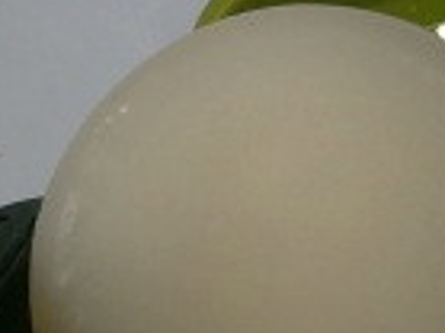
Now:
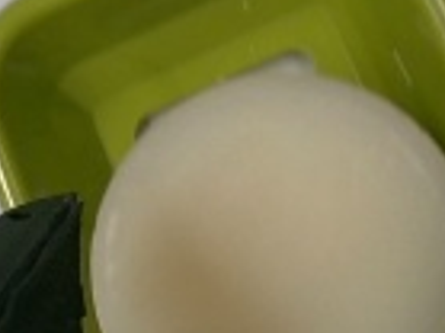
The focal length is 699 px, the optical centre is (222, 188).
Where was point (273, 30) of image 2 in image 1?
[427, 35]
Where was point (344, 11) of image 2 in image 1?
out of view
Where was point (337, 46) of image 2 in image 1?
out of view
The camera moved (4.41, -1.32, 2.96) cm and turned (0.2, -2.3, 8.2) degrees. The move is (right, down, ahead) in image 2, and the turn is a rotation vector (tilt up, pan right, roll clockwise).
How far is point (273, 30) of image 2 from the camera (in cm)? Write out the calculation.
In image 1: (427, 35)
Lens distortion: small
Without the rotation = (427, 35) rotated by (-0.2, 2.3, -8.2) degrees = (433, 6)
Shift in x = 433 - 273 = 160 px
Pixels from centre = 433 - 222 = 211 px
Depth = (focal length * move right - pixels from centre * move ahead) / shift = (699 * 4.41 - 211 * 2.96) / 160 = (3082.59 - 624.56) / 160 = 2458.03 / 160 = 15.4 cm
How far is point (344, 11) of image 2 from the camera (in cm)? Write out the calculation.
In image 1: out of view, so can't triangulate
Estimated depth: about 15.0 cm
